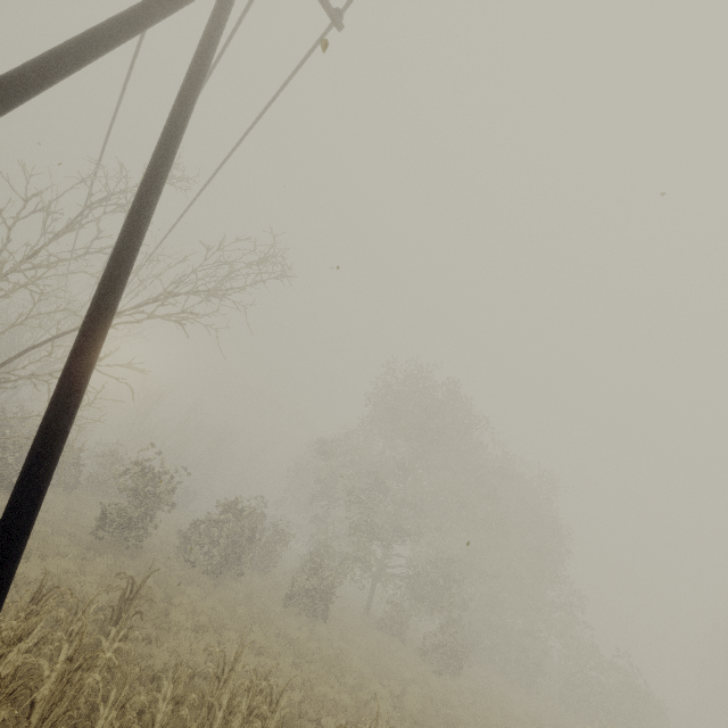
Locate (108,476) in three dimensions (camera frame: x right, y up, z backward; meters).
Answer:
(-16.52, -7.25, -23.55)

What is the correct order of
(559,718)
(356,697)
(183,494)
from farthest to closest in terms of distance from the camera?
1. (183,494)
2. (559,718)
3. (356,697)

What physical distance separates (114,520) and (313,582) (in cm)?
982

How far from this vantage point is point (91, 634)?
862 centimetres

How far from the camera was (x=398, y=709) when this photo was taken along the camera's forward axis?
39.5 feet

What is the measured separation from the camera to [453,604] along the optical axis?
2067 cm

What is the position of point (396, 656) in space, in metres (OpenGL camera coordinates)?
(1.53, -13.78, -17.12)

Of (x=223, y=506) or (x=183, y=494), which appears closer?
(x=223, y=506)

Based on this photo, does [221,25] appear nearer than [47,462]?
No

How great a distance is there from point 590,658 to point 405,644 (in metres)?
14.1

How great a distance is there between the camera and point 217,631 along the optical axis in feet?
37.8

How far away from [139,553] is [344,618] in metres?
11.6

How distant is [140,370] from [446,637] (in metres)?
19.8

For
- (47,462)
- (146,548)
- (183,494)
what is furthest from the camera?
(183,494)

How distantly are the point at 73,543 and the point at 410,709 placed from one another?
13.0 metres

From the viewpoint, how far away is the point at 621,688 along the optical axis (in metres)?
22.8

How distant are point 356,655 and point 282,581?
810 cm

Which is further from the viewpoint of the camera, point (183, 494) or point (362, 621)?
point (183, 494)

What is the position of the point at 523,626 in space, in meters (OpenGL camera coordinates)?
(11.14, -18.28, -25.38)

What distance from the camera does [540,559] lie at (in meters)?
24.2

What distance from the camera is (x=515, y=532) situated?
1015 inches

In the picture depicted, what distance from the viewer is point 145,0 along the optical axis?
4.52 metres

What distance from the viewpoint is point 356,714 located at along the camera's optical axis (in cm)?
998
